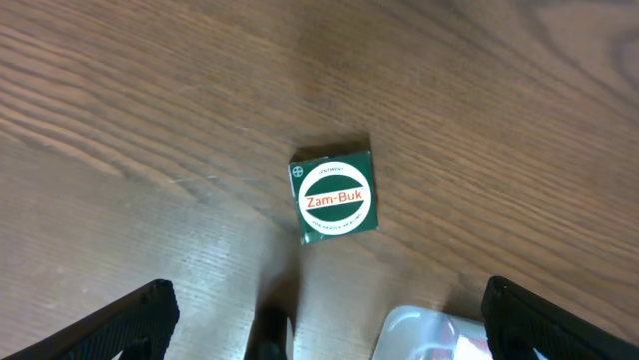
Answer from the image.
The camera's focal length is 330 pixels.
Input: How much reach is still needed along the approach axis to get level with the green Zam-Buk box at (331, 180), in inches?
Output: 6.0 inches more.
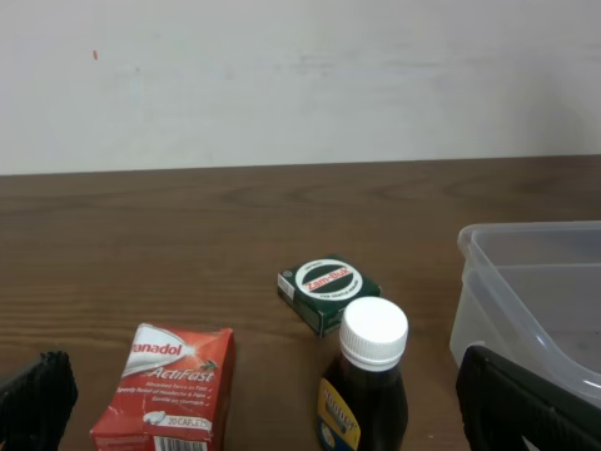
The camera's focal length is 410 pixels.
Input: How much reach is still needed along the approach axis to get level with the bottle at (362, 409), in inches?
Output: 2.7 inches more.
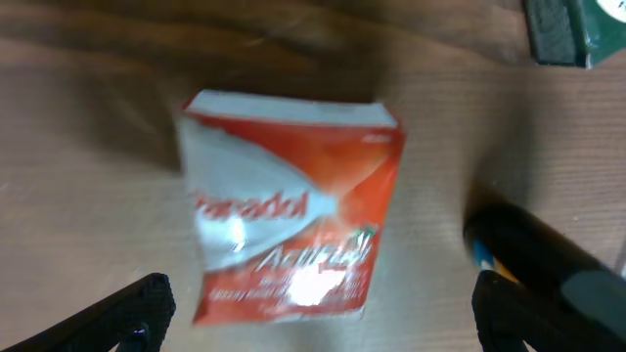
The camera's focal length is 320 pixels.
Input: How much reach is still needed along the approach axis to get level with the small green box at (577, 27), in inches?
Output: 2.2 inches more.
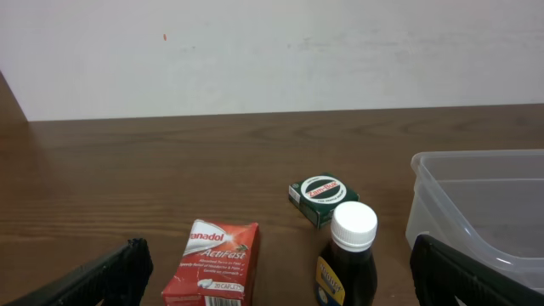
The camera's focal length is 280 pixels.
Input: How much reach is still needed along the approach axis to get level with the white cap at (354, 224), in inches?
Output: 2.8 inches more.
